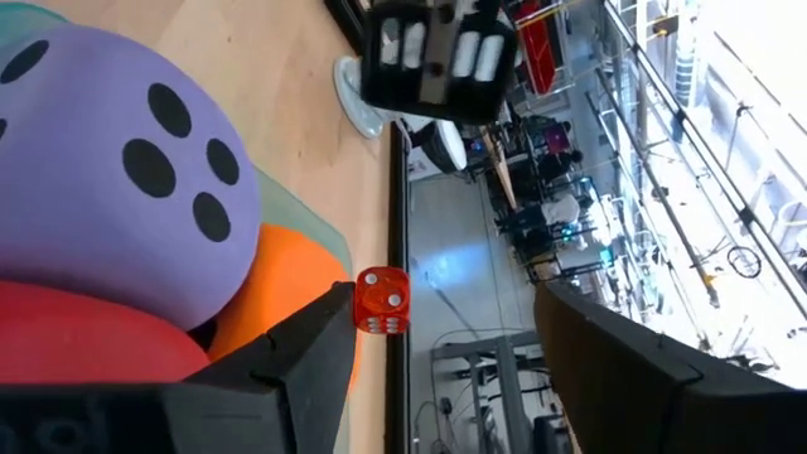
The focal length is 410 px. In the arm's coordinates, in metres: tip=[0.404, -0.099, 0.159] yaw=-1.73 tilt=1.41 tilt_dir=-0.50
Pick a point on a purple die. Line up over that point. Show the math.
Purple die: at (130, 207)
Going straight down, the gripper lands at: (64, 410)
Error right in the picture ≈ -0.056 m (as if seen from straight overhead; perspective puts the point's pixel right of the landing spot)
Error up in the picture ≈ 0.011 m
Picture right, in the arm's axes = (cos(yaw), sin(yaw)) = (cos(-1.73), sin(-1.73)) = (-0.159, -0.987)
Picture up, in the arm's axes = (-sin(yaw), cos(yaw)) = (0.987, -0.159)
Move = error right * picture right + error up * picture up = -0.056 * (-0.159, -0.987) + 0.011 * (0.987, -0.159) = (0.020, 0.054) m
New position = tip + move = (0.404, -0.099) + (0.020, 0.054) = (0.424, -0.045) m
Length of the move = sqrt(0.020^2 + 0.054^2) = 0.058 m
Already lined up (within 0.02 m)? 0.058 >= 0.02, so no
